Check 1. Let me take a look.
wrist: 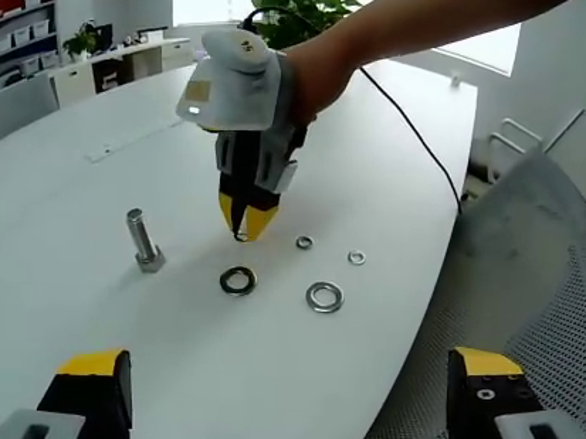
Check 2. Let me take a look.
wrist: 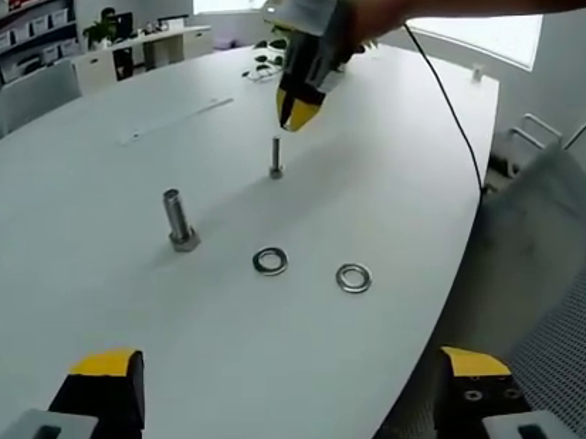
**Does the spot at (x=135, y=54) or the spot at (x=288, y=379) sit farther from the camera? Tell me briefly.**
My answer is the spot at (x=135, y=54).

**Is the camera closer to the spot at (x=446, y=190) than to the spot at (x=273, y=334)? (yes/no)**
no

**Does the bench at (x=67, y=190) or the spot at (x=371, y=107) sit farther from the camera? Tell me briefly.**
The spot at (x=371, y=107) sits farther back.

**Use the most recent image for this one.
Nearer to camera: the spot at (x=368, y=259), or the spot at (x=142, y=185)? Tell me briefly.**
The closer one is the spot at (x=368, y=259).

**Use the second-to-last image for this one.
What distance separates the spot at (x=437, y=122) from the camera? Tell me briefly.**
The depth is 74.4 centimetres.

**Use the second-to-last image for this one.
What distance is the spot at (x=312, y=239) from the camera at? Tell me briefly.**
Approximately 33.4 centimetres.

